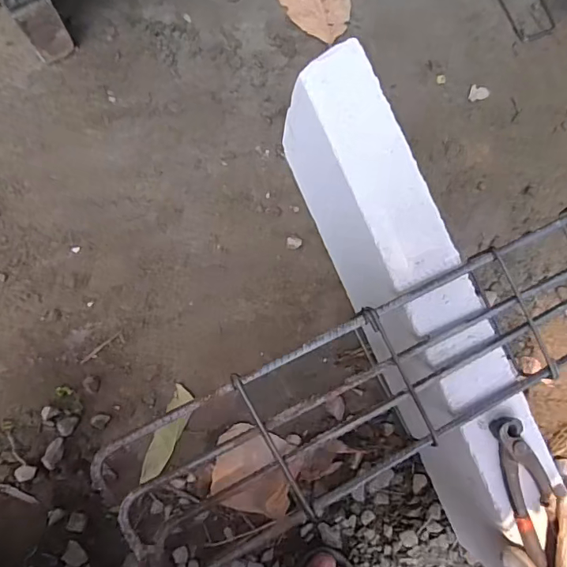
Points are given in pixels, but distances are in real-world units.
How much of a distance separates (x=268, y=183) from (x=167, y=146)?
142 millimetres

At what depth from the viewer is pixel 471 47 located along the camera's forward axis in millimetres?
702

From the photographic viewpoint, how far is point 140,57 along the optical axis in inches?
25.87

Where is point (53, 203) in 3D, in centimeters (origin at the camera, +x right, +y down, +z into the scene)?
(-28.9, -9.9, 62.2)

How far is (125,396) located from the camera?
0.599 metres

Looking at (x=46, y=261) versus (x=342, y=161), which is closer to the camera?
(x=342, y=161)

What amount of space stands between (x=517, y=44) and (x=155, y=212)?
1.958 ft

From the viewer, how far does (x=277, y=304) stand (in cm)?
63.7

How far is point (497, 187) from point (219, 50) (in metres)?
0.446

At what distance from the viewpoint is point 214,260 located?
636mm

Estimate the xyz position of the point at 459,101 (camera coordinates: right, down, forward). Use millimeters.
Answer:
(266, -270, 697)

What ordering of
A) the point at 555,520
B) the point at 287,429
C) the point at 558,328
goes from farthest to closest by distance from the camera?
1. the point at 558,328
2. the point at 287,429
3. the point at 555,520

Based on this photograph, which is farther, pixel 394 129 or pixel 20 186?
pixel 20 186

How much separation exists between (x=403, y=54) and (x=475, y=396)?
0.522m

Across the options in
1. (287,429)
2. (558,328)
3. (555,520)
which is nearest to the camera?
(555,520)

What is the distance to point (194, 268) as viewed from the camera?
0.630 m

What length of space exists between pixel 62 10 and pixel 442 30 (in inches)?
20.45

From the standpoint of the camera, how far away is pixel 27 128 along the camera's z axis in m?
0.633

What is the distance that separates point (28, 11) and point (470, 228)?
1.994 feet

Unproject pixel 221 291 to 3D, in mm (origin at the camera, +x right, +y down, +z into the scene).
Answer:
(-81, 13, 630)

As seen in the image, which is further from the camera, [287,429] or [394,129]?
[287,429]

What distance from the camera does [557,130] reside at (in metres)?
0.704

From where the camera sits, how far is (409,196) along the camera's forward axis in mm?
463
